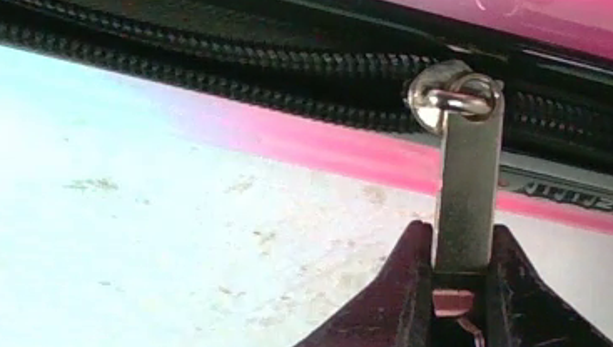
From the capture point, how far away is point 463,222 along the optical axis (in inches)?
4.48

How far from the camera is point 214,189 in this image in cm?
23.8

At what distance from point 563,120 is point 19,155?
17.6cm

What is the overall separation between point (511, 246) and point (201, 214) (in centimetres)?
13.4

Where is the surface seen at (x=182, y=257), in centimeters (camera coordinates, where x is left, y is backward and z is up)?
(3.6, -23.4, -2.6)

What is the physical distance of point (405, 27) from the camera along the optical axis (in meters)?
0.12

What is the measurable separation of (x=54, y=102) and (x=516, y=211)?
0.15 metres

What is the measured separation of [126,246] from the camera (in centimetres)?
23.4

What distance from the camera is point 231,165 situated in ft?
0.79

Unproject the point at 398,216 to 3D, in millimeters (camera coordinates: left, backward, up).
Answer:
(-31, -237, -14)

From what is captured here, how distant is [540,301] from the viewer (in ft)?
0.31

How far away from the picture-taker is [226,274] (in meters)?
0.23

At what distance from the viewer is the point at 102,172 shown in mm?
238

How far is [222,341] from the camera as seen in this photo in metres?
0.23

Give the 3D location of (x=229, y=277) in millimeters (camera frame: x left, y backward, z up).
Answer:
(22, -233, -32)
